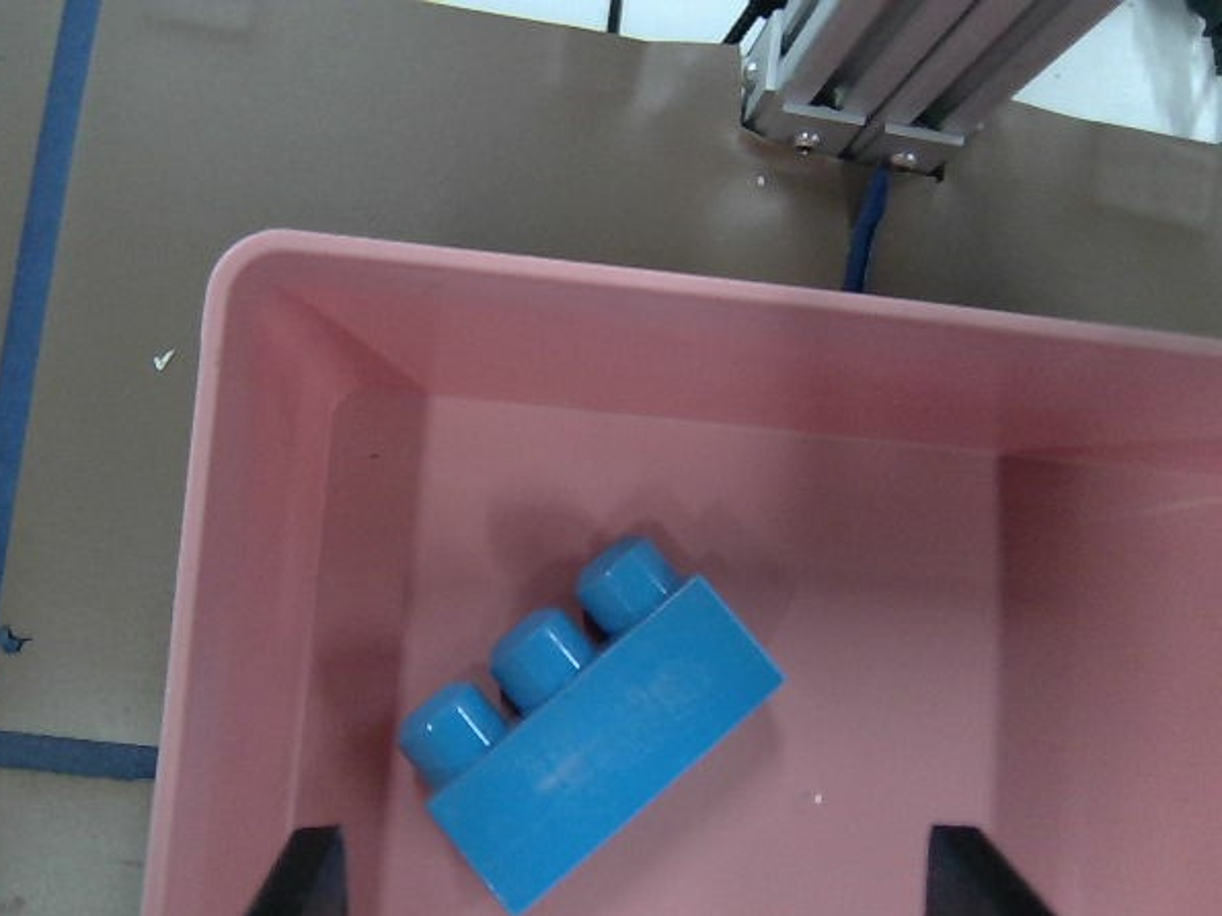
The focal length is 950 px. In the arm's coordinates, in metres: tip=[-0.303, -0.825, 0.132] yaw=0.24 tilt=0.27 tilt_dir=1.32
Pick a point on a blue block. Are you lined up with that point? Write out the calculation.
Blue block: at (588, 738)
Where the gripper would land: (578, 758)
Offset right in the picture ≈ 0.003 m
Offset up in the picture ≈ 0.005 m
Picture right, in the arm's axes = (cos(yaw), sin(yaw)) = (cos(0.24), sin(0.24)) = (0.971, 0.238)
Picture up, in the arm's axes = (-sin(yaw), cos(yaw)) = (-0.238, 0.971)
Move = offset right * picture right + offset up * picture up = 0.003 * (0.971, 0.238) + 0.005 * (-0.238, 0.971) = (0.002, 0.006) m
Target = tip + move = (-0.303, -0.825) + (0.002, 0.006) = (-0.301, -0.819) m
Distance to move = sqrt(0.002^2 + 0.006^2) = 0.006 m
Lined up (within 0.02 m)? 0.006 < 0.02, so yes
